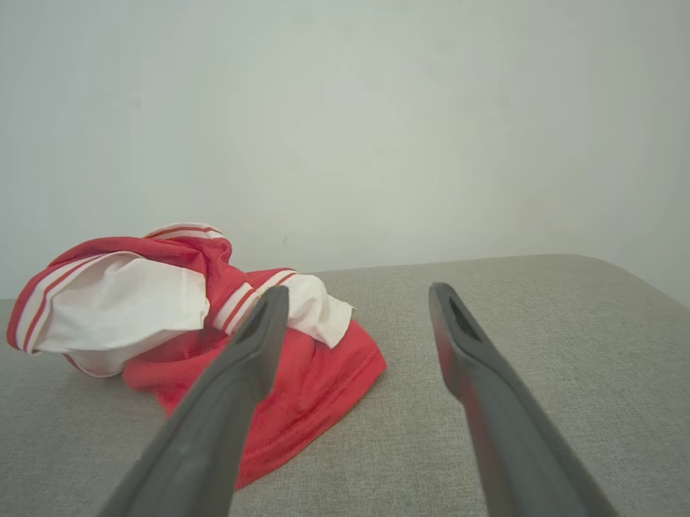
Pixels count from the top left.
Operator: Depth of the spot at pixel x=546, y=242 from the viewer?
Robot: 24.4 inches
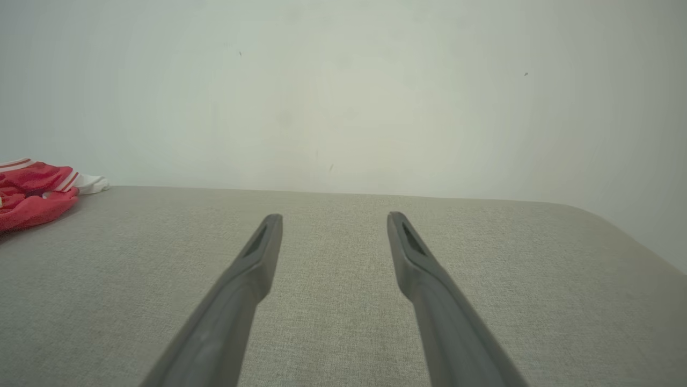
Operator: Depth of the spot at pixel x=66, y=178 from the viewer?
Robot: 17.6 inches
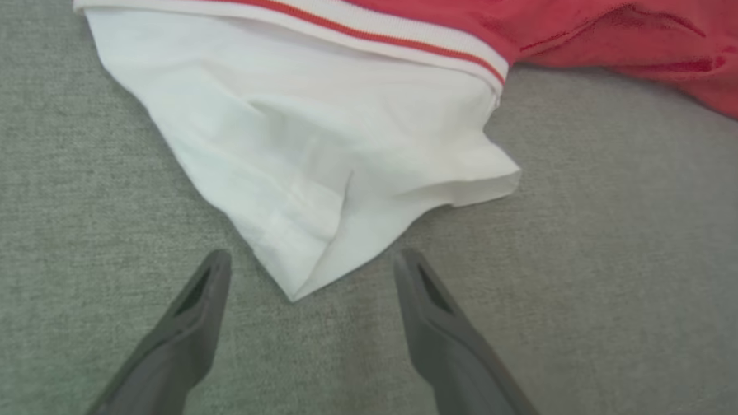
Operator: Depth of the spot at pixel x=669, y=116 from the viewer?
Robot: 9.5 inches
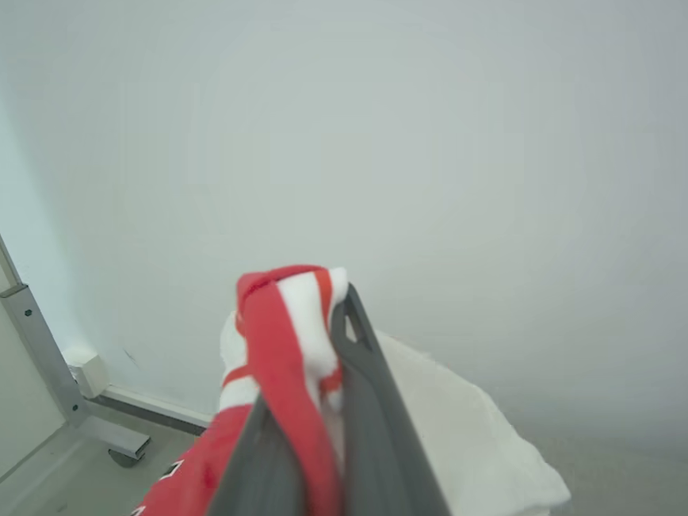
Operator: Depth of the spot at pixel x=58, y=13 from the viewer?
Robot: 18.6 inches
